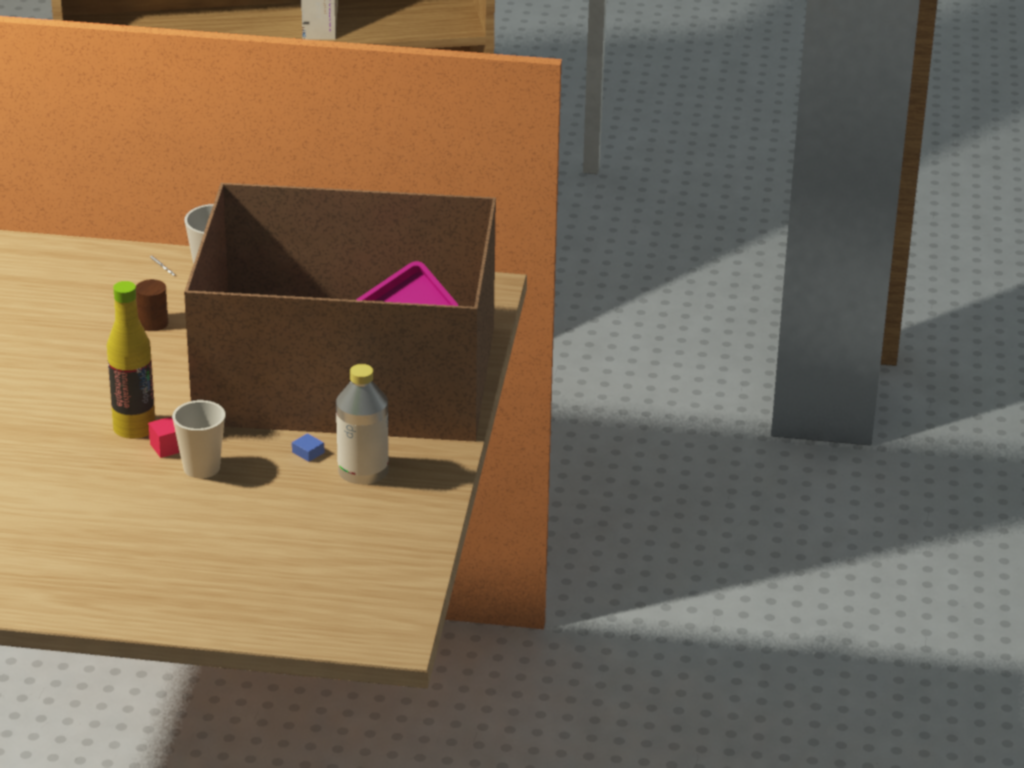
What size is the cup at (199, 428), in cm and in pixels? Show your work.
Actual size ≈ 10.4 cm
Edge pixels: (199, 401), (199, 477)
Size in pixels = 477 - 401 = 76 px
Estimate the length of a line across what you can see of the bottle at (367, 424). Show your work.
Actual size ≈ 6.7 cm
Edge pixels: (337, 424), (387, 424)
Size in pixels = 387 - 337 = 50 px
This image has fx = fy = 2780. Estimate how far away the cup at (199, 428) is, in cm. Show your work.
Distance = focal length · actual size / size in pixels = 2780 · 10.4 / 76 = 380.4 cm
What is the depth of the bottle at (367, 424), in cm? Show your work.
Distance = focal length · actual size / size in pixels = 2780 · 6.7 / 50 = 372.5 cm
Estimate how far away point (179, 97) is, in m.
4.493
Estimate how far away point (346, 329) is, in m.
3.787
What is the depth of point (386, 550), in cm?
366.4
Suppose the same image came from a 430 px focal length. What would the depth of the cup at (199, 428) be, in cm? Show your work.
Distance = focal length · actual size / size in pixels = 430 · 10.4 / 76 = 58.8 cm
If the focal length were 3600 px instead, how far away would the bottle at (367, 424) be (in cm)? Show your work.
Distance = focal length · actual size / size in pixels = 3600 · 6.7 / 50 = 482.4 cm
